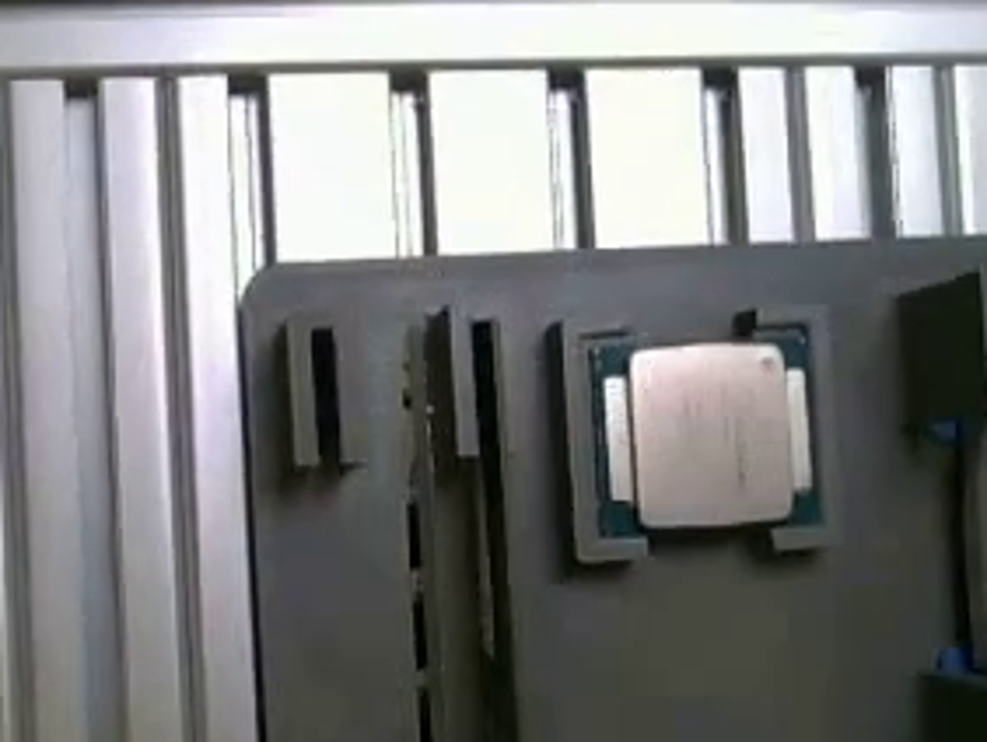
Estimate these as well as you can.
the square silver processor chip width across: 0.037 metres
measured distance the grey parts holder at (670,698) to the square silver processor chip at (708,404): 0.070 metres
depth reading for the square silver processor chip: 0.317 metres
